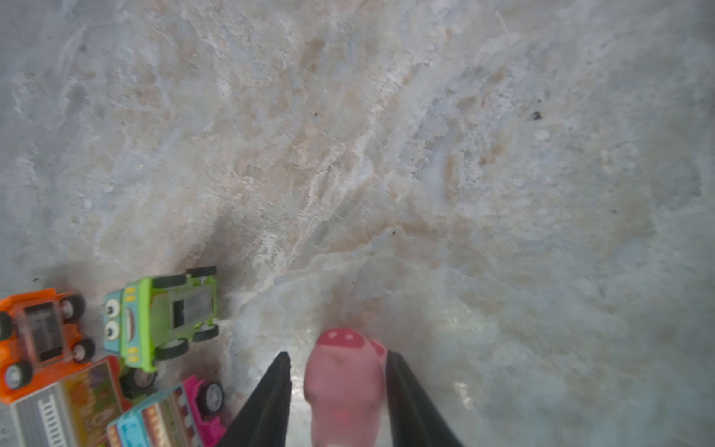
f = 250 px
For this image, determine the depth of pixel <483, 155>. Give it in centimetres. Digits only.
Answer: 11.4
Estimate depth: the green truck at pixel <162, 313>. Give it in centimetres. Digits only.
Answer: 9.1
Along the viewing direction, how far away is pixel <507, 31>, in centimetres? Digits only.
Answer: 11.5
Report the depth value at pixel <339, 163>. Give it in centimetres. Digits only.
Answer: 12.4
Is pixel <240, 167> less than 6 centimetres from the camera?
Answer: nope
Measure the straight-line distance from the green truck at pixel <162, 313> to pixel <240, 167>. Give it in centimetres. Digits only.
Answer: 7.2
